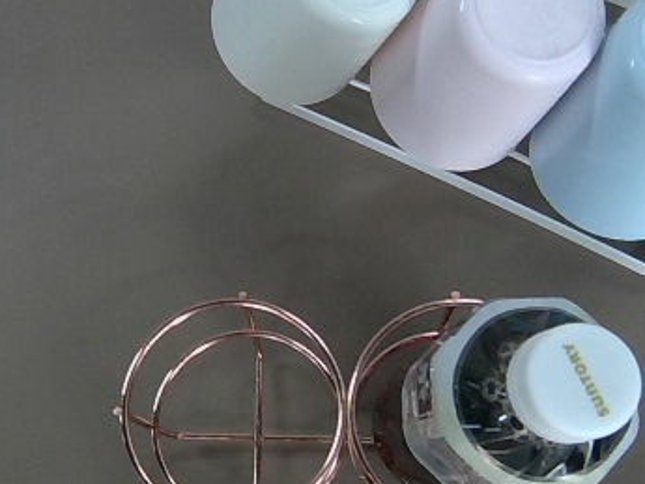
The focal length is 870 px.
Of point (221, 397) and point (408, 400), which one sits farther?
point (221, 397)

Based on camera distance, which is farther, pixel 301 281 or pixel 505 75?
pixel 301 281

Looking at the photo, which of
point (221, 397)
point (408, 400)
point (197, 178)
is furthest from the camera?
point (197, 178)

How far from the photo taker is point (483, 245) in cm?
46.4

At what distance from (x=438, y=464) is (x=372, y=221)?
0.542ft

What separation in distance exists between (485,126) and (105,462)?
0.27 m

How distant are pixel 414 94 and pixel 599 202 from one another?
78 millimetres

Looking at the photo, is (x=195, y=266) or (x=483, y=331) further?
(x=195, y=266)

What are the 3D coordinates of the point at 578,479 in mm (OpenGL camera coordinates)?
(84, -78, -290)

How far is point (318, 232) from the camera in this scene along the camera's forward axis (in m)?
0.47

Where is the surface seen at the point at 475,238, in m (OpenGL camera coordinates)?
(0.080, 0.002, -0.465)

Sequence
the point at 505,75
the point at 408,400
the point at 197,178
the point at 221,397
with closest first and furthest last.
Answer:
1. the point at 505,75
2. the point at 408,400
3. the point at 221,397
4. the point at 197,178

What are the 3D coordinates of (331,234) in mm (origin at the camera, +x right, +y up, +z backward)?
(5, 4, -470)

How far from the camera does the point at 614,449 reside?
284 mm

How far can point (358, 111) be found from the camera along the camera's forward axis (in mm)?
484

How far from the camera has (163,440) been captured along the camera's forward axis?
45.1 centimetres

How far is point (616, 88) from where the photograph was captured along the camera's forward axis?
291 millimetres

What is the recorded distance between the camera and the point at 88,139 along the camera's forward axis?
492 millimetres

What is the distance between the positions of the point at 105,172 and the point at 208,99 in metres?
0.07

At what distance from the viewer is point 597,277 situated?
1.497 feet

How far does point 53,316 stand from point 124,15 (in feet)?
0.59

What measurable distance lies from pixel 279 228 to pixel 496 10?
0.673ft

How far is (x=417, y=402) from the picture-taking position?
1.129ft
